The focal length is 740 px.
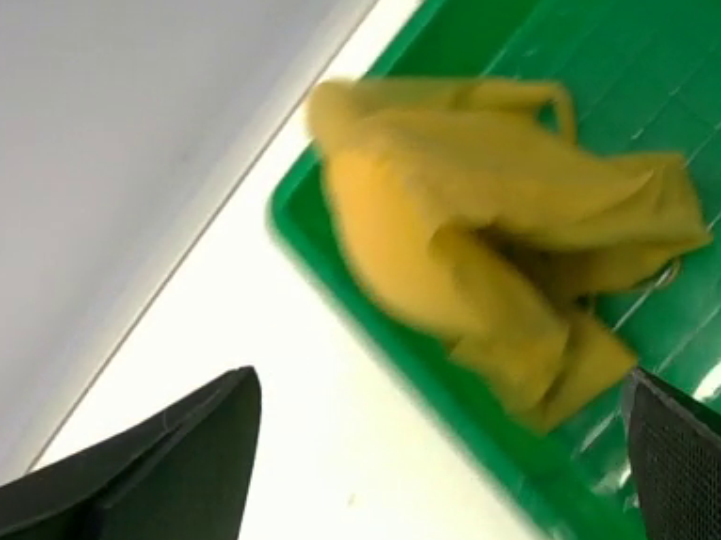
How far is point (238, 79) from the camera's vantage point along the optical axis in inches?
18.47

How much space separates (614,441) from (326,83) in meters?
0.206

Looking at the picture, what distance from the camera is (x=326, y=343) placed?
41.5 centimetres

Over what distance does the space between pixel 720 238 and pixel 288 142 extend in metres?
0.258

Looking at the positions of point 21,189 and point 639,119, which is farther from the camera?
point 21,189

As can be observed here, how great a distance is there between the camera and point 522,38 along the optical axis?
14.82 inches

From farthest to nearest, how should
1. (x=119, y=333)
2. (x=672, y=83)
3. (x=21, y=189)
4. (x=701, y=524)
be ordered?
1. (x=119, y=333)
2. (x=21, y=189)
3. (x=672, y=83)
4. (x=701, y=524)

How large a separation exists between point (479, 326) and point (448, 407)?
56 millimetres

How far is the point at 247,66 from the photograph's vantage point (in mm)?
467

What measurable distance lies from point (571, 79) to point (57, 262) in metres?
0.324

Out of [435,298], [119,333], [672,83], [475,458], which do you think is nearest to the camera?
[435,298]

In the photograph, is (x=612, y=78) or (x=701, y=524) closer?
(x=701, y=524)

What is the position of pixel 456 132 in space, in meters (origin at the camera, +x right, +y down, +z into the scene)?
(0.039, -0.055, 0.294)

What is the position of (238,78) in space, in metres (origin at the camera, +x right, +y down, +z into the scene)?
(-0.074, -0.118, 0.468)

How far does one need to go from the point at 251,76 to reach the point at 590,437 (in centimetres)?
29.9

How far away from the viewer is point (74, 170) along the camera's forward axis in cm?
43.8

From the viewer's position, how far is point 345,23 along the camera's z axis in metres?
0.471

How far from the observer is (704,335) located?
30.7 centimetres

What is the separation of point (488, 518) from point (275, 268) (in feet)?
0.615

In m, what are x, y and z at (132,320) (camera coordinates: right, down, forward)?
(-0.147, 0.033, 0.500)

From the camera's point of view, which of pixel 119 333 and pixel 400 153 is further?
pixel 119 333

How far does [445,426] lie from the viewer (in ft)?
0.995

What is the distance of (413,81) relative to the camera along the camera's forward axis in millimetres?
330
